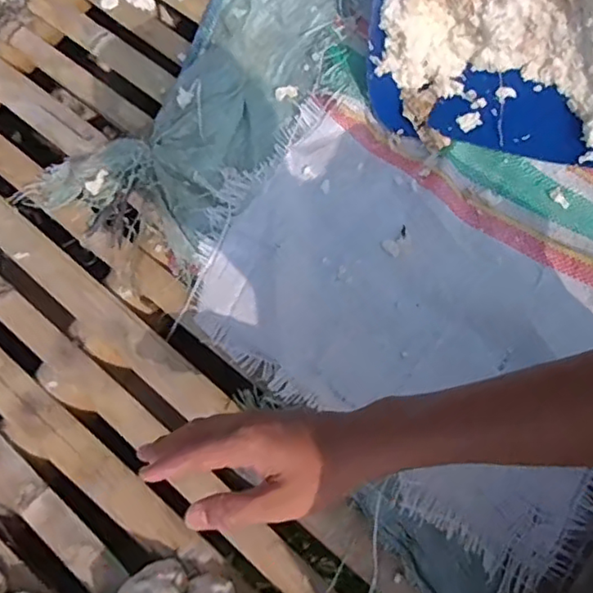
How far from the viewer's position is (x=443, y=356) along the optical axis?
1.922 feet

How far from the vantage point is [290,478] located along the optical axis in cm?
43.0

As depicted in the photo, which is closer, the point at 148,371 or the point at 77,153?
the point at 148,371

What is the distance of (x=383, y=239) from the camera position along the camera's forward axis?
24.84 inches

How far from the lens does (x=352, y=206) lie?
647 millimetres

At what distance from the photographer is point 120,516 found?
652 mm

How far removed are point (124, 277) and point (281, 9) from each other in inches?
14.55

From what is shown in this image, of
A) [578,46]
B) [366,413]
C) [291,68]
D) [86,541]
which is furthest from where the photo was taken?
[291,68]

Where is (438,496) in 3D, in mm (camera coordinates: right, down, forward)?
(131, 178, 535)

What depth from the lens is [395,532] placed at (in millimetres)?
542

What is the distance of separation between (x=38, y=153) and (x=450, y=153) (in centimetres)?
53.0

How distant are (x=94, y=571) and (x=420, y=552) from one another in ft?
1.04

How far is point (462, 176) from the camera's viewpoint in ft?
2.04

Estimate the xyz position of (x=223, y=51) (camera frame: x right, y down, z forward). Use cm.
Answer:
(-7.7, -28.5, 70.3)

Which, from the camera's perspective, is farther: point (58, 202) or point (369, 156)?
point (58, 202)

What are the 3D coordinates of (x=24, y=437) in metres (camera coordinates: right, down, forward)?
(-0.273, 0.144, 0.699)

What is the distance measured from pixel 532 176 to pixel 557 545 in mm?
364

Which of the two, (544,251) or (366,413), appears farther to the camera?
(544,251)

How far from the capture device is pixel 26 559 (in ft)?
2.18

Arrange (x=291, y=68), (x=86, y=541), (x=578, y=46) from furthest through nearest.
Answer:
1. (x=291, y=68)
2. (x=86, y=541)
3. (x=578, y=46)

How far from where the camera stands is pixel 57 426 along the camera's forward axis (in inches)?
27.19

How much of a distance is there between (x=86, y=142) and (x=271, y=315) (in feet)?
1.08
